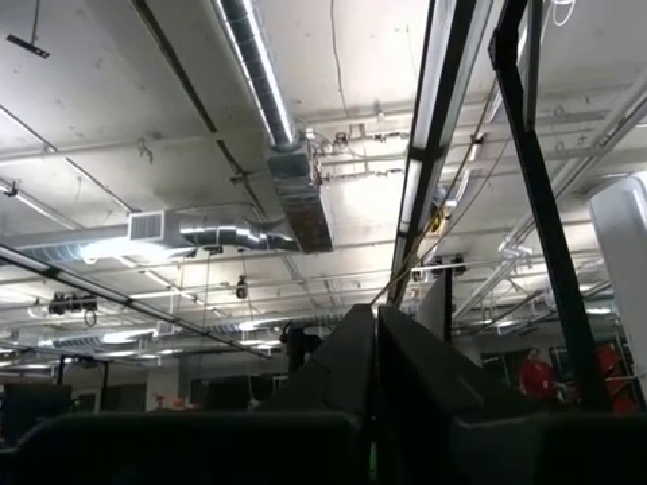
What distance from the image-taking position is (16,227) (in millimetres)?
3979

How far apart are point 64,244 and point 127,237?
521 mm

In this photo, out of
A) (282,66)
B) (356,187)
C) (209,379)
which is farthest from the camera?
(209,379)

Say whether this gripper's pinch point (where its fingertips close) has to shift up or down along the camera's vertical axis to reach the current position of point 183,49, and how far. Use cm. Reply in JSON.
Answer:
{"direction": "up", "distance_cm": 109.2}

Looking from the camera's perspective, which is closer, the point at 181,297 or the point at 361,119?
the point at 361,119

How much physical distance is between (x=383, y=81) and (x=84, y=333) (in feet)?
15.71

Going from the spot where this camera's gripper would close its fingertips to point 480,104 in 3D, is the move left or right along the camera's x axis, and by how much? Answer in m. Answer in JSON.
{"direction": "right", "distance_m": 1.050}

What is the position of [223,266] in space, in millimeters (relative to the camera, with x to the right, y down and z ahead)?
(-1147, 272, 5029)

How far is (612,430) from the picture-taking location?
34 millimetres

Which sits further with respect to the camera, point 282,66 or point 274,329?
point 274,329

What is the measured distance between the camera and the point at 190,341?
17.699 ft

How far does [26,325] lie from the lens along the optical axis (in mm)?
5389

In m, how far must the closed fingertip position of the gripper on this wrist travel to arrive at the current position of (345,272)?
5.15

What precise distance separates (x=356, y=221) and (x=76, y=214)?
2.53 m

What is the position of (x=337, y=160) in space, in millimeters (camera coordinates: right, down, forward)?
(108, -618, 3329)

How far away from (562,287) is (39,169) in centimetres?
370.8

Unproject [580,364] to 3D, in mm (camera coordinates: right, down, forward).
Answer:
(441, 210, 730)

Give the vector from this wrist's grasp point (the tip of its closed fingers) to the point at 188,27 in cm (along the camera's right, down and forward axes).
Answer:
(-72.6, -115.2, 220.5)

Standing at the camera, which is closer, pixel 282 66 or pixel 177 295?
pixel 282 66

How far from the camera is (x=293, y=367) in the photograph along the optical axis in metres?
1.24

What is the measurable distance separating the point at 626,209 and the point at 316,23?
343.7 cm

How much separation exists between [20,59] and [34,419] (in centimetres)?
294.3

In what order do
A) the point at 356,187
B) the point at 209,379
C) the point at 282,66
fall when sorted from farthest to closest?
the point at 209,379 → the point at 356,187 → the point at 282,66

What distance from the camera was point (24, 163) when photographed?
3.29 m

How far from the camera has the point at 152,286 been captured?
510.0cm

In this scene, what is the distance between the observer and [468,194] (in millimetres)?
3941

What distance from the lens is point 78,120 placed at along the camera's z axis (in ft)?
9.58
